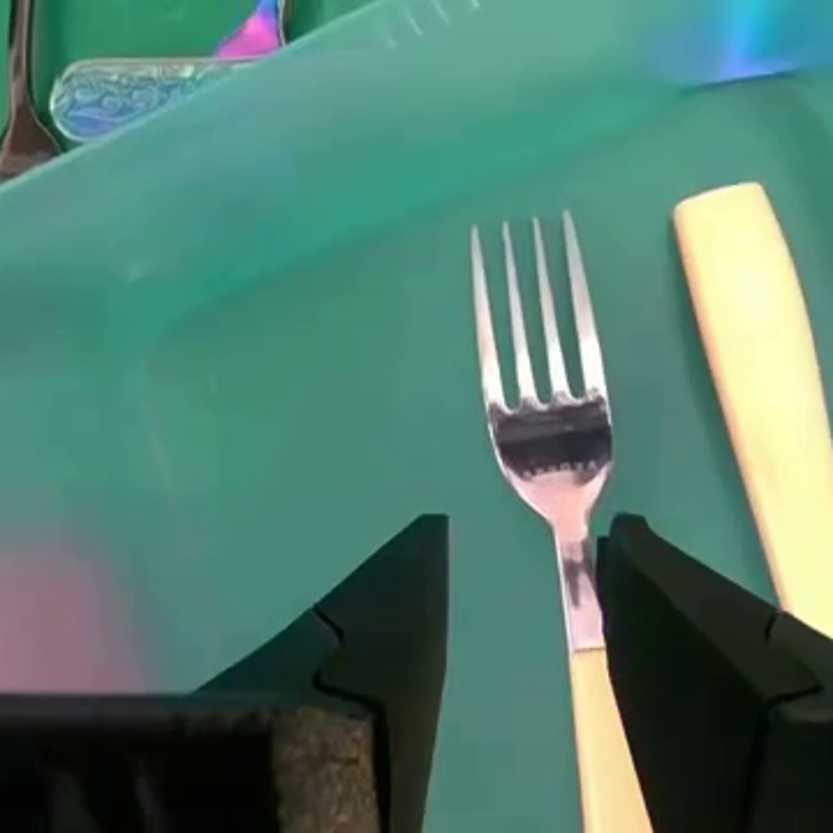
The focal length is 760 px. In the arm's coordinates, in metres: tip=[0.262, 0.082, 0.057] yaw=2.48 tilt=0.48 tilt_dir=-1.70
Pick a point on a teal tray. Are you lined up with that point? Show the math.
Teal tray: pixel (160, 362)
Where the gripper would land: (555, 525)
Offset right in the image ≈ -0.096 m
Offset up in the image ≈ 0.038 m
Image right, in the arm's axes = (cos(yaw), sin(yaw)) = (cos(2.48), sin(2.48)) = (-0.789, 0.614)
Image up, in the arm's axes = (-sin(yaw), cos(yaw)) = (-0.614, -0.789)
Move = offset right · image right + offset up · image up = -0.096 · (-0.789, 0.614) + 0.038 · (-0.614, -0.789) = (0.052, -0.089) m
Goal = tip + move = (0.262, 0.082) + (0.052, -0.089) = (0.314, -0.007) m
Length of the move = √(0.052² + (-0.089)²) = 0.103 m
Lined up (within 0.02 m)? 0.103 ≥ 0.02, so no
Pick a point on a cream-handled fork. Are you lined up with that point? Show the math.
Cream-handled fork: pixel (551, 431)
Where the gripper would land: (555, 525)
Offset right in the image ≈ -0.001 m
Offset up in the image ≈ 0.019 m
Image right, in the arm's axes = (cos(yaw), sin(yaw)) = (cos(2.48), sin(2.48)) = (-0.789, 0.614)
Image up, in the arm's axes = (-sin(yaw), cos(yaw)) = (-0.614, -0.789)
Move = offset right · image right + offset up · image up = -0.001 · (-0.789, 0.614) + 0.019 · (-0.614, -0.789) = (-0.011, -0.016) m
Goal = tip + move = (0.262, 0.082) + (-0.011, -0.016) = (0.251, 0.066) m
Length of the move = √((-0.011)² + (-0.016)²) = 0.019 m
Lined up (within 0.02 m)? 0.019 < 0.02, so yes
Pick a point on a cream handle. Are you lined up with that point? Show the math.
Cream handle: pixel (732, 244)
Where the gripper would land: (555, 525)
Offset right in the image ≈ 0.034 m
Offset up in the image ≈ 0.054 m
Image right, in the arm's axes = (cos(yaw), sin(yaw)) = (cos(2.48), sin(2.48)) = (-0.789, 0.614)
Image up, in the arm's axes = (-sin(yaw), cos(yaw)) = (-0.614, -0.789)
Move = offset right · image right + offset up · image up = 0.034 · (-0.789, 0.614) + 0.054 · (-0.614, -0.789) = (-0.060, -0.022) m
Goal = tip + move = (0.262, 0.082) + (-0.060, -0.022) = (0.202, 0.060) m
Length of the move = √((-0.060)² + (-0.022)²) = 0.064 m
Lined up (within 0.02 m)? 0.064 ≥ 0.02, so no
